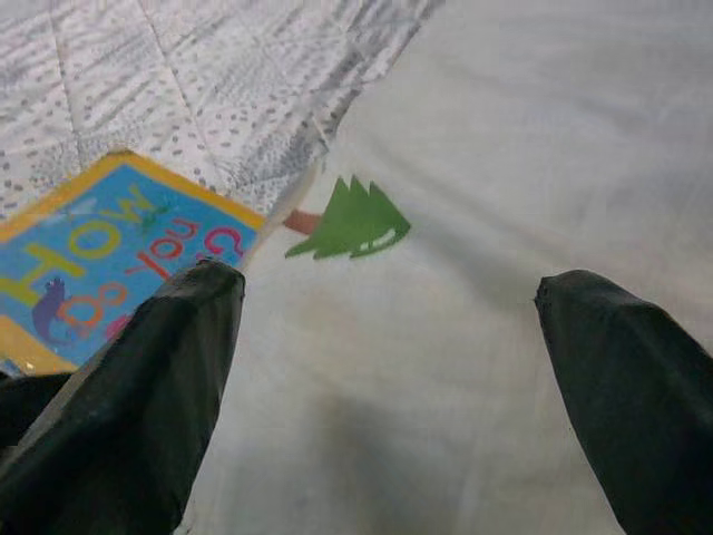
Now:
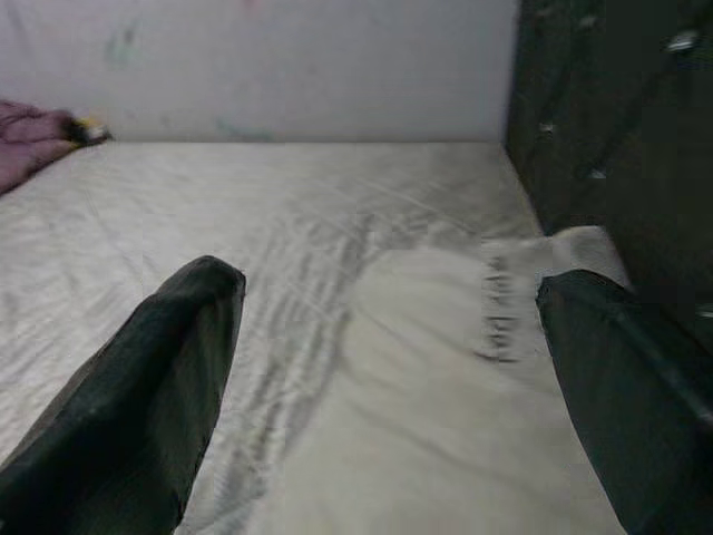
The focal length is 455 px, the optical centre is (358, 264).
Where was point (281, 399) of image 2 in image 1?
[361, 85]
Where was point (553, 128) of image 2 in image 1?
out of view
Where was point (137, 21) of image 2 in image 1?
out of view
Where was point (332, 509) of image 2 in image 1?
[469, 72]
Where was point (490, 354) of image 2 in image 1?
out of view
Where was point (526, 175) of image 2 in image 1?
out of view
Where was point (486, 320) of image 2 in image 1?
out of view
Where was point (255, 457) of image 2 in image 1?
[326, 130]
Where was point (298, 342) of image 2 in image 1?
[385, 39]
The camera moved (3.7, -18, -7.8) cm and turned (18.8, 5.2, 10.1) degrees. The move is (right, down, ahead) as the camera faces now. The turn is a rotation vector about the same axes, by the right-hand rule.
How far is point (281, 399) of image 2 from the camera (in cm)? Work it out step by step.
In image 1: (361, 85)
Lens distortion: small
Without the rotation = (361, 85) rotated by (-18.8, -5.2, -10.1) degrees = (304, 247)
Parallax in y = 247 − 399 = -152 px
Pixels from centre = 247 − 264 = -17 px
Depth = (focal length × move down − pixels from centre × move ahead) ÷ parallax = (455 × (-18) − (-17) × (-7.8)) ÷ (-152) = (-8190 − 132.6) ÷ (-152) = -8322.6 ÷ (-152) = 54.8 cm
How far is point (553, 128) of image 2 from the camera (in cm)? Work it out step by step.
In image 1: out of view, so can't triangulate
Depth by eye ≈ 79.0 cm
